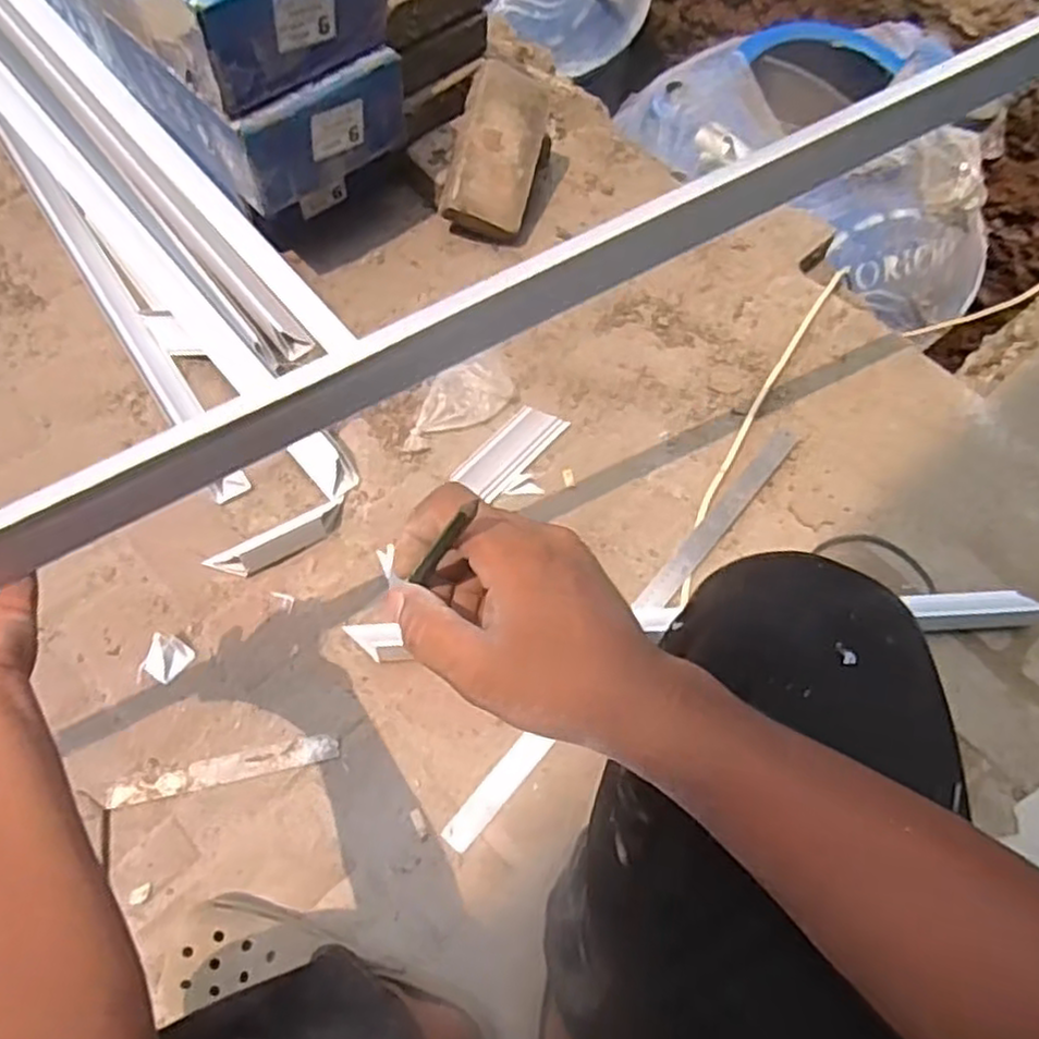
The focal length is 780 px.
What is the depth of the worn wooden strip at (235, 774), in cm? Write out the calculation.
Edge pixels: (105, 798), (340, 743)
Real size ~ 23.3 cm
Size in pixels = sqrt((340 - 105)**2 + (798 - 743)**2) = 241 px
Depth = focal length * real size / size in pixels = 780 * 23.3 / 241 = 75.4 cm
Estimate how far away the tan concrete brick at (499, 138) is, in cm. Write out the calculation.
Edge pixels: (519, 71), (472, 233)
Real size ~ 22.8 cm
Size in pixels = sqrt((519 - 472)**2 + (233 - 71)**2) = 169 px
Depth = focal length * real size / size in pixels = 780 * 22.8 / 169 = 105.2 cm
